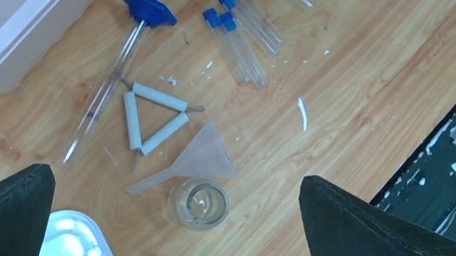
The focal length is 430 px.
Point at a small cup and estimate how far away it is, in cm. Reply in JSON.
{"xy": [199, 199], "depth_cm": 34.0}
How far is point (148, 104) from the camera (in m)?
0.416
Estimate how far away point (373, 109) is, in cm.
44.5
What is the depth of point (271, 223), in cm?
41.6
